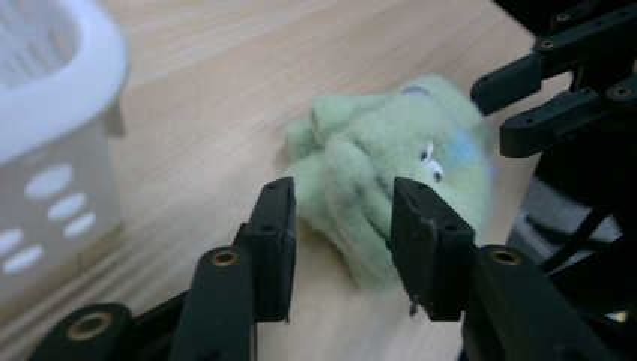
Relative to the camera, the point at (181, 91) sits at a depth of 15.8 cm.
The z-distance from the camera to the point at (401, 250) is 9.2 cm.
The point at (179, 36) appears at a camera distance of 17.3 cm.
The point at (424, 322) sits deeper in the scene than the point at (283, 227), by 7.2 cm.
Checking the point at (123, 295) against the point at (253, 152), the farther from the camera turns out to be the point at (253, 152).
